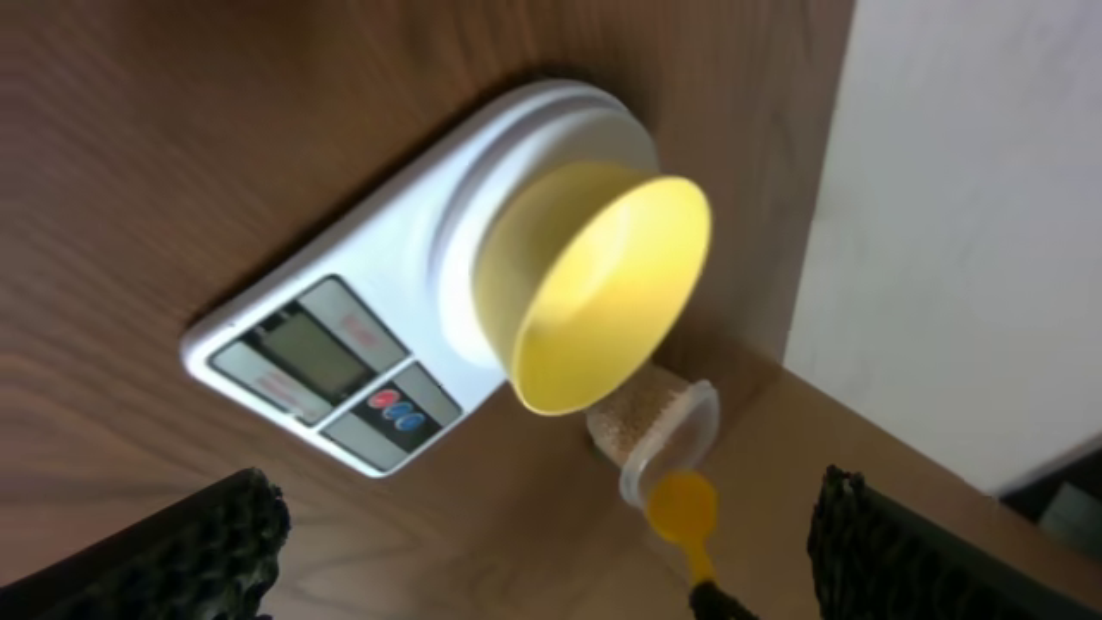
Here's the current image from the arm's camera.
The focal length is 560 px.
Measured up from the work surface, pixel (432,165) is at 1.9 centimetres.
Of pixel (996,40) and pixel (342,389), pixel (342,389) is lower.
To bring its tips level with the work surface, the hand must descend 16.0 centimetres.
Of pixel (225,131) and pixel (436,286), pixel (225,131) is lower.
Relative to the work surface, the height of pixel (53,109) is 0.0 centimetres.
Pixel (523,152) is 3.5 centimetres above the work surface.
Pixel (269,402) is 1.5 centimetres above the work surface.
